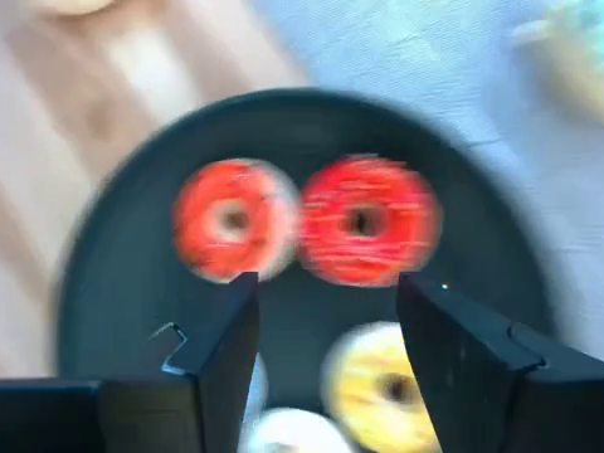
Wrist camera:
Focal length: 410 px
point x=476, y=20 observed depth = 17 cm
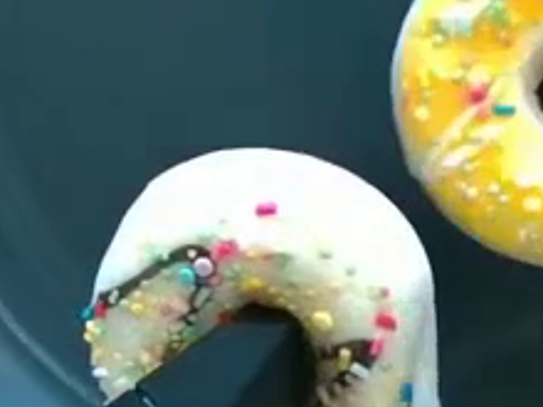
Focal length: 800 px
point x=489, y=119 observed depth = 10 cm
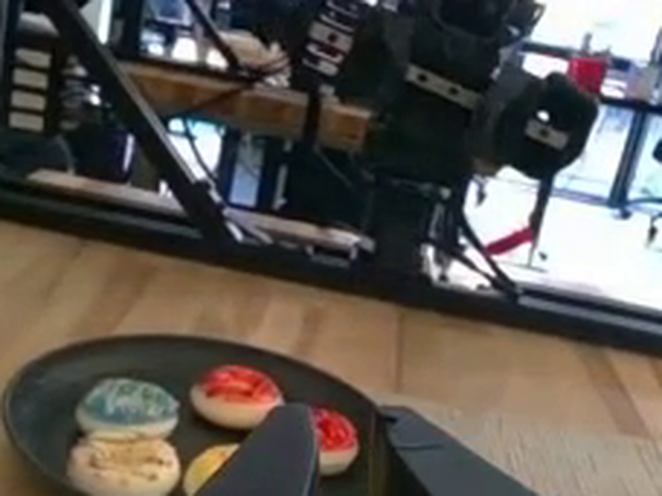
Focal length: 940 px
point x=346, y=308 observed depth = 73 cm
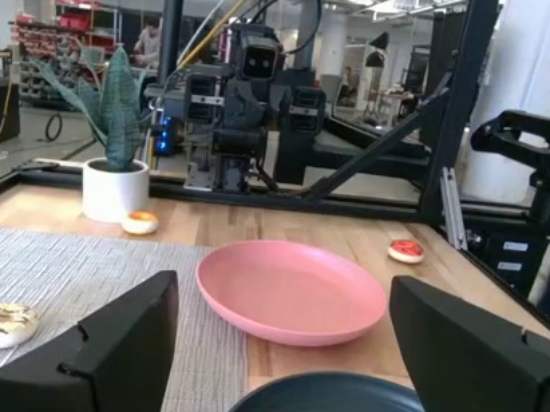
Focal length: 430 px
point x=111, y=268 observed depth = 46 cm
